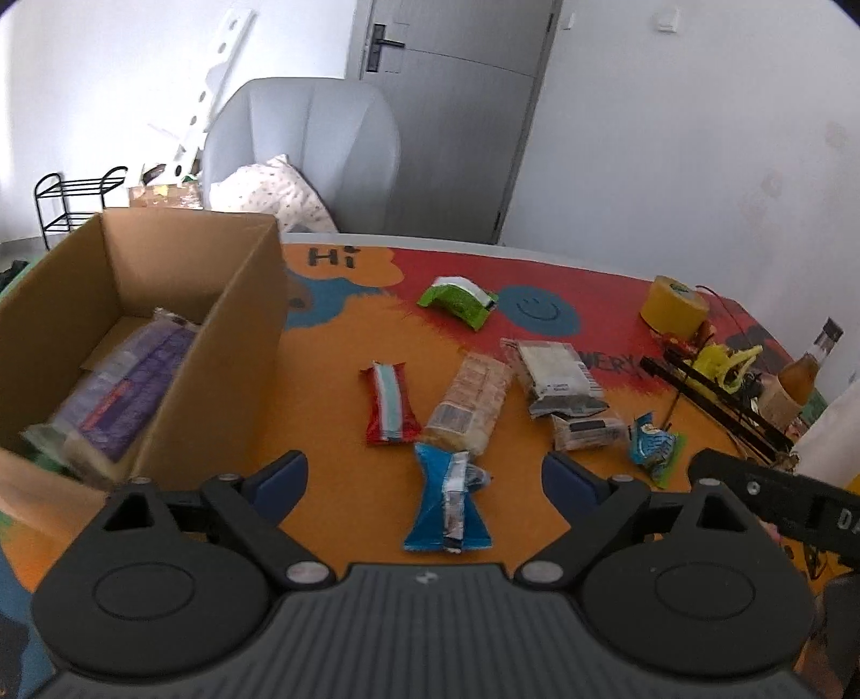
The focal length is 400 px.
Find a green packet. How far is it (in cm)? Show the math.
Pixel: (456, 299)
Endpoints: (429, 286), (490, 313)
Span in the image = √((490 - 429)² + (313 - 286)²) = 67 px
True span ≈ 6.3 cm
Depth = focal length · true span / span in the image = 400 · 6.3 / 67 = 37.6 cm
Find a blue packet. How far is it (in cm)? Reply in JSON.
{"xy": [448, 502], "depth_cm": 19.4}
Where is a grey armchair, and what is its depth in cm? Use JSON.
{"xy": [306, 151], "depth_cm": 87.3}
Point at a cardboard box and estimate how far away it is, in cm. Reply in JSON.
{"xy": [231, 344], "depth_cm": 17.7}
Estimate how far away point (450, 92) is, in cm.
154.4
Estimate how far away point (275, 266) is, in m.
0.242
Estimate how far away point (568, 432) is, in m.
0.258
